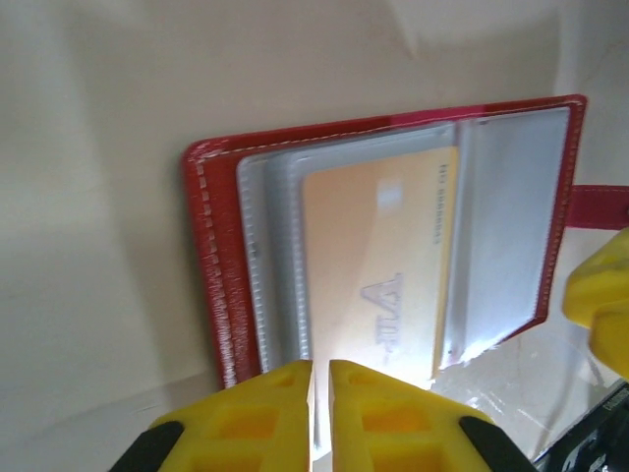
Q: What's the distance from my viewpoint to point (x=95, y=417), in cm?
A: 8.9 centimetres
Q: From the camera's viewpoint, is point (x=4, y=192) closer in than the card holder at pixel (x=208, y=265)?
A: yes
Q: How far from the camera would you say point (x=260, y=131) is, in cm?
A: 9.0 centimetres
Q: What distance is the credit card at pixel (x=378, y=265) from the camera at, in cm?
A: 10.9 centimetres
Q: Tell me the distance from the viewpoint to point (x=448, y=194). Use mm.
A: 117 millimetres
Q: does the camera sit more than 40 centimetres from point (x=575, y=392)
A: no
